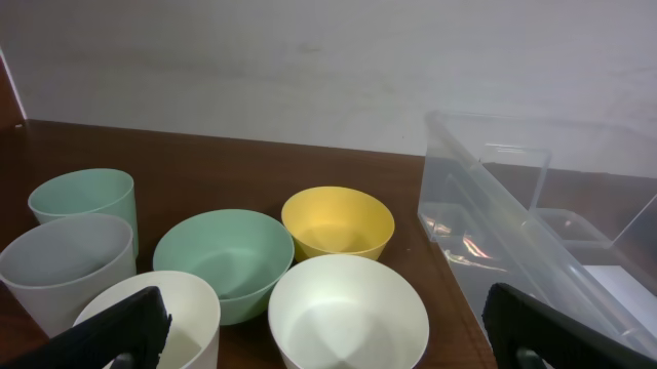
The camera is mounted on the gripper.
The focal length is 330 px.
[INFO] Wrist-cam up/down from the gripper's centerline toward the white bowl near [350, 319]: down
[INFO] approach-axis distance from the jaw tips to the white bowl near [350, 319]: 14 cm
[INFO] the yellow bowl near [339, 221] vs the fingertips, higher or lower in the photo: higher
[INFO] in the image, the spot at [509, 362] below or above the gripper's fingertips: below
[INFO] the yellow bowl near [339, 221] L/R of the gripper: right
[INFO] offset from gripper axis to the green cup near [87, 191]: left: 23 cm, then down: 7 cm
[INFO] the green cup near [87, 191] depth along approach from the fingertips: 20 cm
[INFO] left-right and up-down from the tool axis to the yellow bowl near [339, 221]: right: 1 cm, then down: 15 cm
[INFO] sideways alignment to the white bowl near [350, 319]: right: 2 cm
